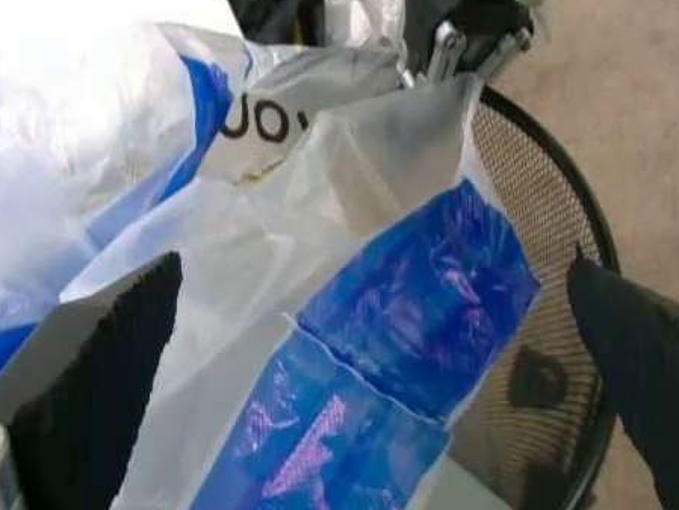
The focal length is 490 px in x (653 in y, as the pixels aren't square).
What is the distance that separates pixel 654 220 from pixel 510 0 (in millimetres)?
485

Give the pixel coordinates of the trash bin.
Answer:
[561, 245]

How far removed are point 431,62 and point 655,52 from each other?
658 millimetres

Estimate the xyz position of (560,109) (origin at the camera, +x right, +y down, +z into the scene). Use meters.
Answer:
(0.343, -0.168, 0.768)

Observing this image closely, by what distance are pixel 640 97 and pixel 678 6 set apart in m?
0.156

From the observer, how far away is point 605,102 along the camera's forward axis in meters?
0.734

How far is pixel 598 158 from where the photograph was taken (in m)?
0.697

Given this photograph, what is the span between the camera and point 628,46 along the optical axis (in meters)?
0.769

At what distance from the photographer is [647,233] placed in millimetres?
615

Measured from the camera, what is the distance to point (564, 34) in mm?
842

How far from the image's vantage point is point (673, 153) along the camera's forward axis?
0.649m

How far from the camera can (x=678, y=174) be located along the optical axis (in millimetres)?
633

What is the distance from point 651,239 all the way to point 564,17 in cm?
38.7

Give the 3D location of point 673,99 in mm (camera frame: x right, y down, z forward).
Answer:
(464, -162, 688)

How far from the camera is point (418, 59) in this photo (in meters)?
0.270
